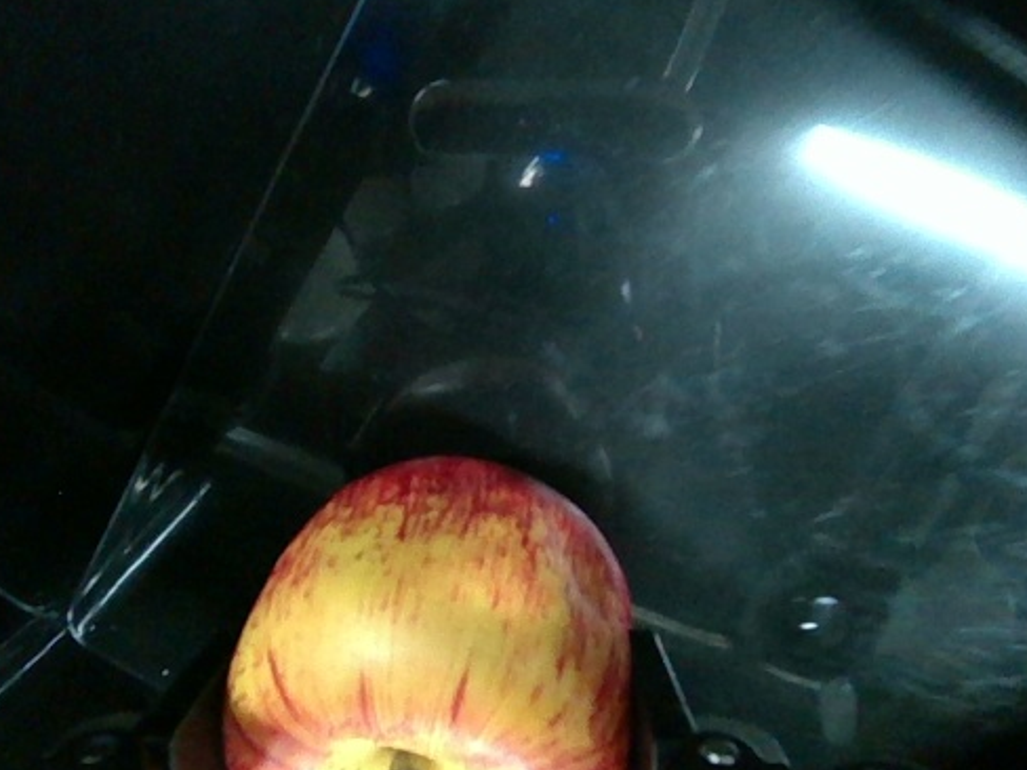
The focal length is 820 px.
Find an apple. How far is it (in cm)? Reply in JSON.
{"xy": [428, 674], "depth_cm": 11.9}
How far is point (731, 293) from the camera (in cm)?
16.1
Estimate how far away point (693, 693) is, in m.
0.191
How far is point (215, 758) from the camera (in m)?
0.134
